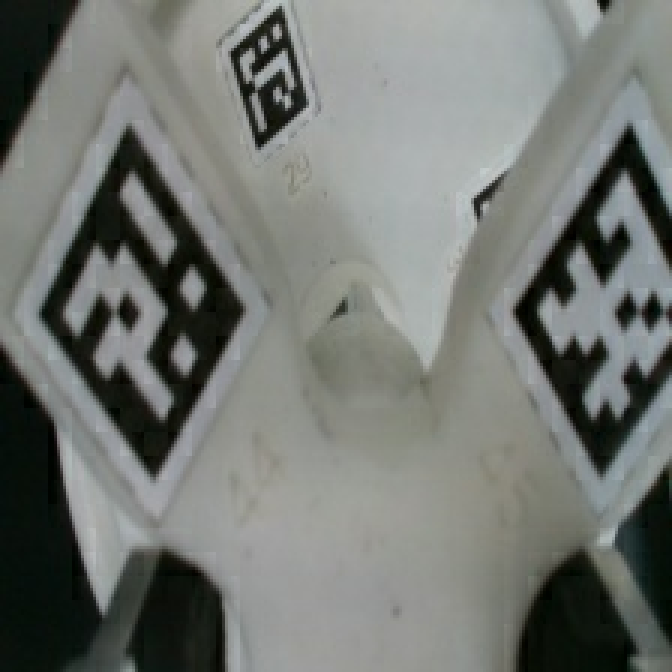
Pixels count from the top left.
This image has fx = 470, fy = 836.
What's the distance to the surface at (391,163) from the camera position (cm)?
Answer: 13.7 centimeters.
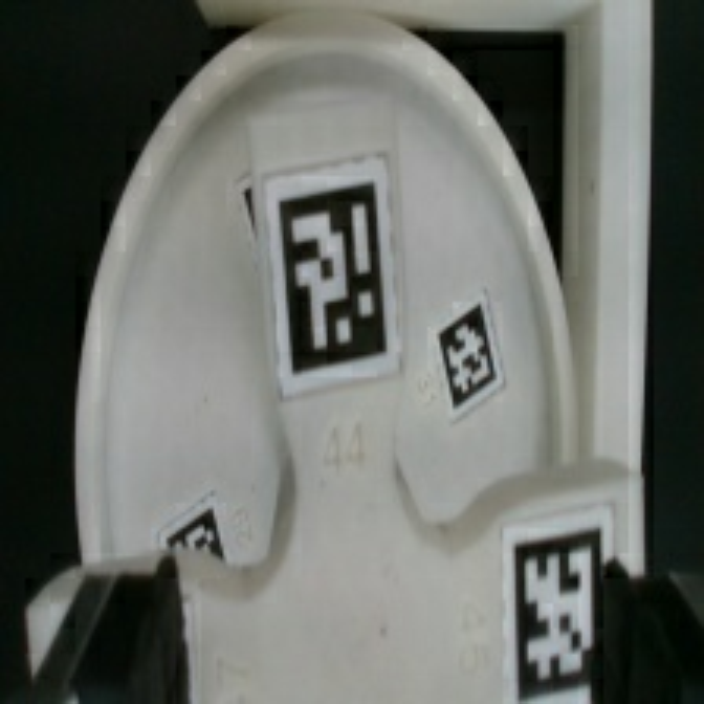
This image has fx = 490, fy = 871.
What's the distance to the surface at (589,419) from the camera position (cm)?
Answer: 19.9 centimeters.
